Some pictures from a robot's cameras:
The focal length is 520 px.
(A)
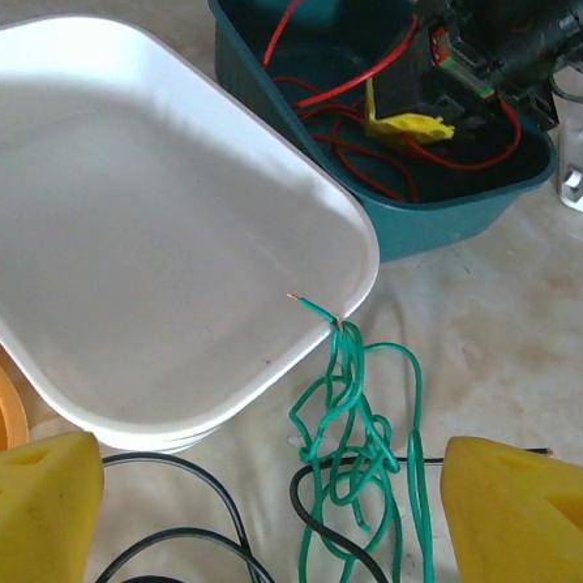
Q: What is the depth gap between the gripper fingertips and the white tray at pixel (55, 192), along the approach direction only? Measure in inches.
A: Close to 8.6 inches.
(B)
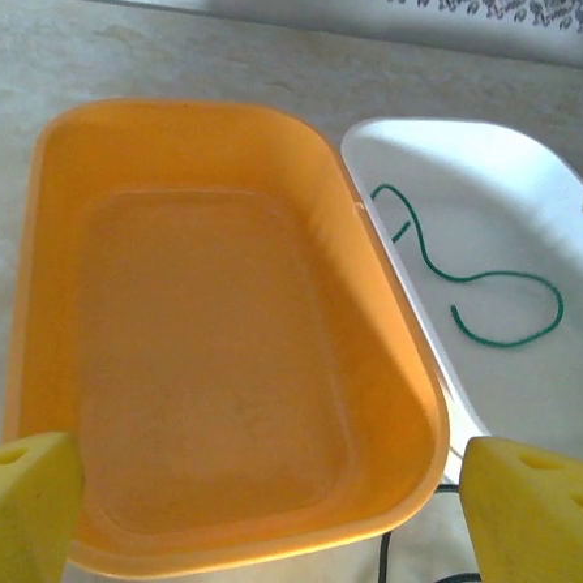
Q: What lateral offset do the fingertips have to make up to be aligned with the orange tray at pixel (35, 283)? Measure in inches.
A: Close to 3.8 inches left.
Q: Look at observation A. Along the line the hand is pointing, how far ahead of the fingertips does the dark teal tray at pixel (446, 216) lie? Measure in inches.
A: 7.4 inches or so.
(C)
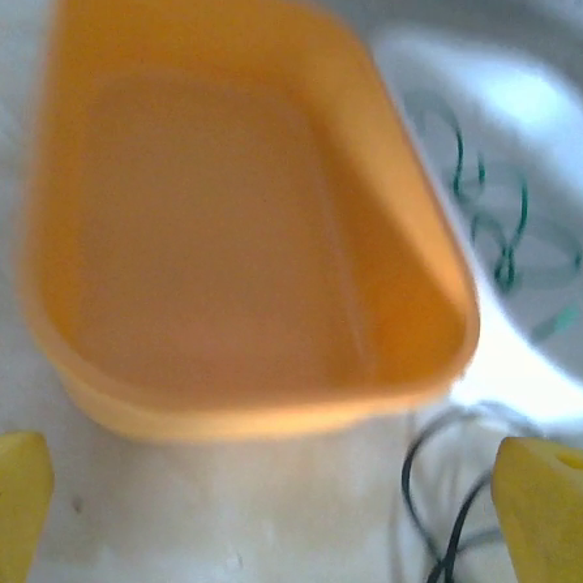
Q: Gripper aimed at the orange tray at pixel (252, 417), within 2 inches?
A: yes
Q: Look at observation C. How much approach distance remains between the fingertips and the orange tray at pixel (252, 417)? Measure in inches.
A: 1.8 inches along the approach axis.
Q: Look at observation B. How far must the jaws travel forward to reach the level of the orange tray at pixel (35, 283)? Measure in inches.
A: Approximately 4.6 inches.
